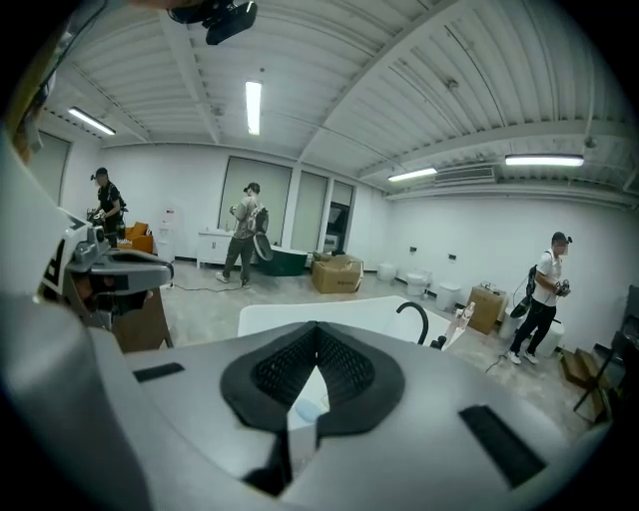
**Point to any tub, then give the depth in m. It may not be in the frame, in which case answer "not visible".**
(300, 310), 1.0 m

